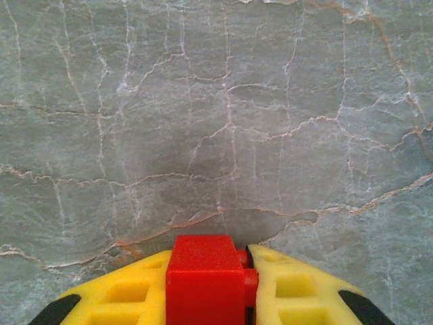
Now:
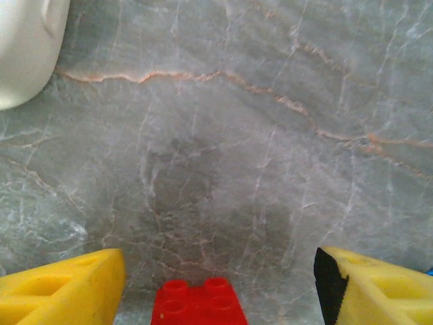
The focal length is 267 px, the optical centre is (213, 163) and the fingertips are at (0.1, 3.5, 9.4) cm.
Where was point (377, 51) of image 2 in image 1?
[86, 132]
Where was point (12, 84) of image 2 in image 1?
out of view
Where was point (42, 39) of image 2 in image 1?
out of view
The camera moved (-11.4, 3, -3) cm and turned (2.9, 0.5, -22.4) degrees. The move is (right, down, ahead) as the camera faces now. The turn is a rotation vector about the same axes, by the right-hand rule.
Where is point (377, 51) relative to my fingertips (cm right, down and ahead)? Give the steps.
In image 1: (86, 132)
Lens distortion: small
Corrected for the turn = (86, 132) rotated by (-2.9, -0.5, 22.4) degrees = (103, 99)
Parallax in x = 103 - 377 = -274 px
Pixels from centre = 103 - 213 = -110 px
Depth = (focal length * move right - pixels from centre * move ahead) / parallax = (267 * (-11.4) - (-110) * (-3)) / (-274) = (-3043.8 - 330) / (-274) = -3373.8 / (-274) = 12.3 cm
Right of the camera ~ 7.7 cm
Down from the camera ~ -5.2 cm
From the fingertips = (right, down, depth) - fingertips = (7.7, -5.2, 12.3) - (0.1, 3.5, 9.4) = (7.6, -8.7, 2.9) cm
Is that point where the fingertips would close? no
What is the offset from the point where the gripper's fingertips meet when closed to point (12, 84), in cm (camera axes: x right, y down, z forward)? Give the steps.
In image 1: out of view, so can't triangulate
Estimated depth ~ 8.8 cm
Right of the camera = (x - centre x) * depth / focal length = (12 - 213) * 8.8 / 267 = -6.6 cm
Down from the camera = (y - centre y) * depth / focal length = (84 - 163) * 8.8 / 267 = -2.6 cm
From the fingertips = (right, down, depth) - fingertips = (-6.6, -2.6, 8.8) - (0.1, 3.5, 9.4) = (-6.7, -6.1, -0.6) cm
Is that point where the fingertips would close? no
